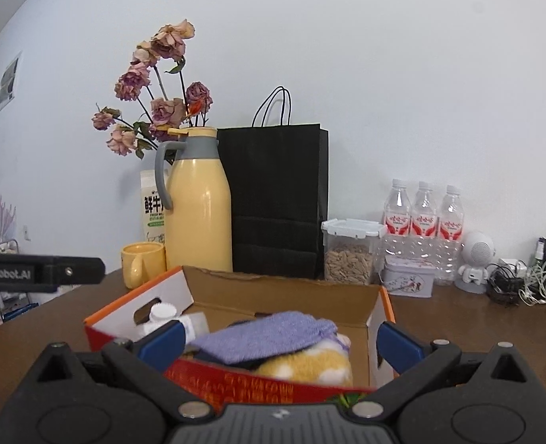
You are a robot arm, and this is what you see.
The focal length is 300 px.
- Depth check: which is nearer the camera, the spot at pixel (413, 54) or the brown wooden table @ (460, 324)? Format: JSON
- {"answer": "brown wooden table @ (460, 324)"}
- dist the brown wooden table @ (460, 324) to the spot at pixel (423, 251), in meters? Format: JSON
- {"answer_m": 0.206}
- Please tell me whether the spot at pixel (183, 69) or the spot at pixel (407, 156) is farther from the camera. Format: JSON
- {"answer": "spot at pixel (183, 69)"}
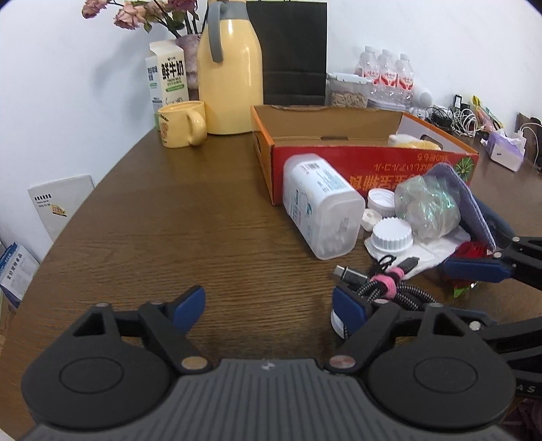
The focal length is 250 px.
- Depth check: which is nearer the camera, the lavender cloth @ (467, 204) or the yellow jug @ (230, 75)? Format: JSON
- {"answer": "lavender cloth"}
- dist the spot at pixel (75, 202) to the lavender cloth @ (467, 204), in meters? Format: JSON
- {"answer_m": 1.181}
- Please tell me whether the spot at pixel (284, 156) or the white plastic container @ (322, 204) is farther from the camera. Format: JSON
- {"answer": "spot at pixel (284, 156)"}
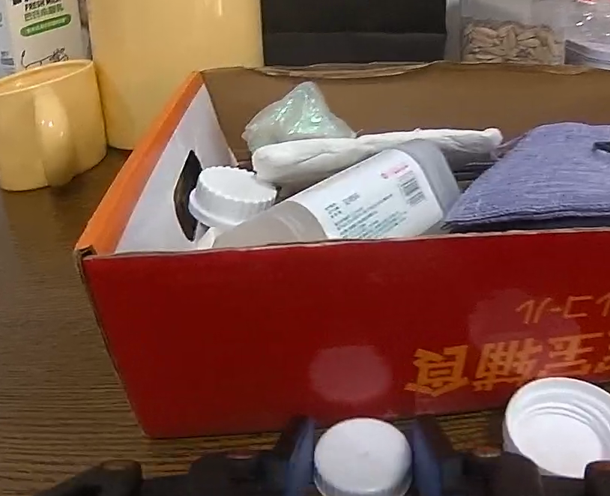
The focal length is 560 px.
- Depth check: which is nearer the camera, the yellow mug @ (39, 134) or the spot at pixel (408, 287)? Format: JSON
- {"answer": "spot at pixel (408, 287)"}
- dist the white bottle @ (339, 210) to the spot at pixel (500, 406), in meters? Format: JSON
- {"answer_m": 0.084}
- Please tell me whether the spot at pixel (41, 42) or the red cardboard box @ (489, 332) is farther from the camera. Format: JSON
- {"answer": "spot at pixel (41, 42)"}
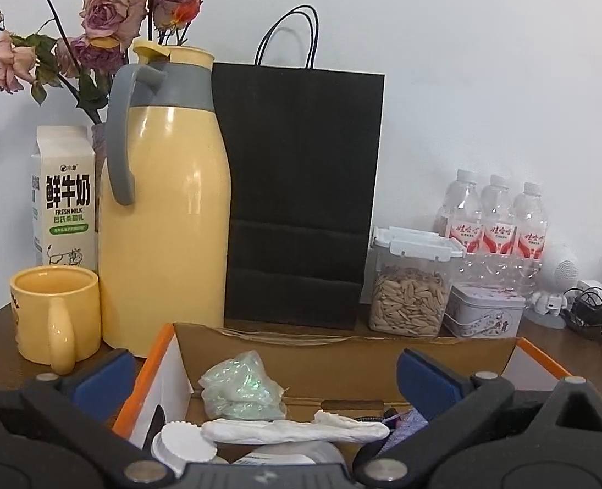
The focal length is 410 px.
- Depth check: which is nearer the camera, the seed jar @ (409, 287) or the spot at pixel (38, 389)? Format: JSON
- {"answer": "spot at pixel (38, 389)"}
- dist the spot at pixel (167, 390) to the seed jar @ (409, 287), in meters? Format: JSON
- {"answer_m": 0.339}
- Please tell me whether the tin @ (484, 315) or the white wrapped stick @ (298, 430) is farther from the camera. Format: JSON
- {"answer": "tin"}
